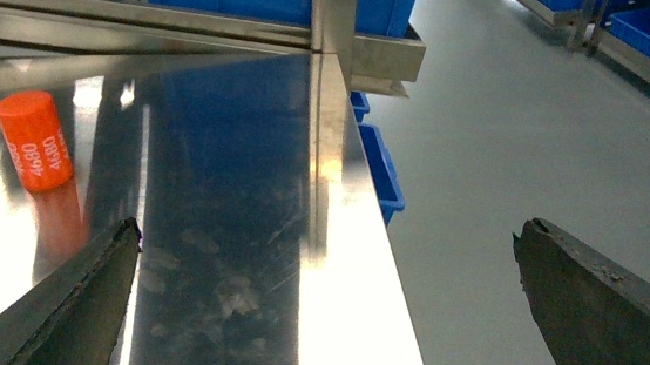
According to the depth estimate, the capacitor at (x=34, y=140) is four hundred eleven millimetres from the camera.
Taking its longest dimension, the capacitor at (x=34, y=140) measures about ninety-five millimetres.
